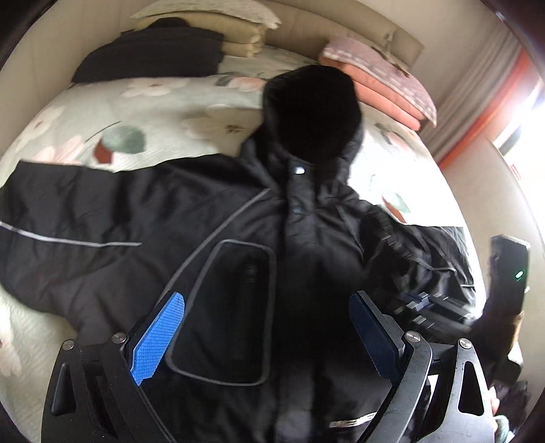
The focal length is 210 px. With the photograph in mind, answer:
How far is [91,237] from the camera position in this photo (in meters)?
0.175

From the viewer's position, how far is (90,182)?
0.196 meters

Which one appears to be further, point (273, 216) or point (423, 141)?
point (423, 141)

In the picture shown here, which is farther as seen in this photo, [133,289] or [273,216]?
[273,216]

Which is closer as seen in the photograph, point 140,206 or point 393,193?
point 140,206

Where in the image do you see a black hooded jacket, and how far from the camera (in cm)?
(238, 222), 24.9 cm

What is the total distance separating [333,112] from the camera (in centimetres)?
34.3

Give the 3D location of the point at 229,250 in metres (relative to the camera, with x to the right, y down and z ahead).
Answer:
(-0.043, 0.019, 0.232)

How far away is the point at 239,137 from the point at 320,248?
0.824 feet

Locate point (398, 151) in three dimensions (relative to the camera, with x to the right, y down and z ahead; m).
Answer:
(0.461, -0.293, 0.609)

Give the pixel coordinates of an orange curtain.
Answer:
(500, 97)

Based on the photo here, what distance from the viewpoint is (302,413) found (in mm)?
159

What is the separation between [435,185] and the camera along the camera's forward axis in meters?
0.609

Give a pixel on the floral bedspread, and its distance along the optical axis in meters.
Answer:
(136, 112), 0.327 meters

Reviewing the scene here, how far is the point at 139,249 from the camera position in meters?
0.194

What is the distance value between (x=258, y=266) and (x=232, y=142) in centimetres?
23.6

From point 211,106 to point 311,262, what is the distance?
0.391 m

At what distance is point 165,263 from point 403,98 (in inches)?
47.26

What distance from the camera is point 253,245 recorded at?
24.3 cm

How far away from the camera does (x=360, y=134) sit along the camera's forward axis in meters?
0.304
